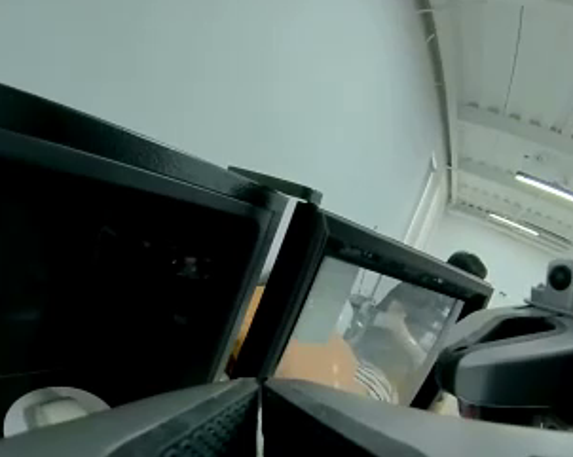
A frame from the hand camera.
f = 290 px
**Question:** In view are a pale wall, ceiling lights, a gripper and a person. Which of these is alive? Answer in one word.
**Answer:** Person

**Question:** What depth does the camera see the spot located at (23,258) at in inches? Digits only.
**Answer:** 13.0

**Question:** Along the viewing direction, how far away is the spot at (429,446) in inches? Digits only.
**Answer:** 1.9

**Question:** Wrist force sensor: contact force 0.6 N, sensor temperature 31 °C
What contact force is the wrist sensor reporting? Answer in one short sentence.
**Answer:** The wrist sensor reports a contact force of 0.6 N.

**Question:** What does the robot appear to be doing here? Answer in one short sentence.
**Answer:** It seems to be working at a black, microwave-like appliance with its door open.

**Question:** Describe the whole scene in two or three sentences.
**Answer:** A tilted view shows a black, microwave-like appliance with its glass door open and a round white dish at the lower left. Dark gripper fingers reach in from the bottom, and other robot equipment with a small camera is at the right. Behind are a pale wall, a white ceiling with strip lights, and the top of someone's dark-haired head.

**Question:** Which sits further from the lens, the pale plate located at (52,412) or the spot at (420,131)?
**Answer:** spot at (420,131)

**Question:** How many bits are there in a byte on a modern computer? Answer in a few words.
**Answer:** Eight bits

